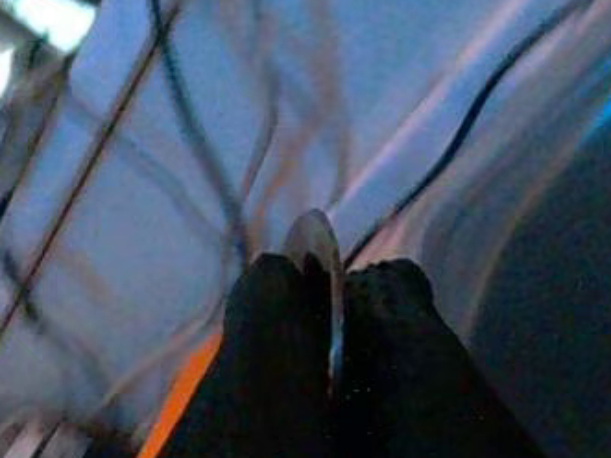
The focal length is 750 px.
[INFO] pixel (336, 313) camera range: 8 centimetres
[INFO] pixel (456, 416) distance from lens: 7 centimetres
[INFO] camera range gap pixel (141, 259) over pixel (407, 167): 8 centimetres
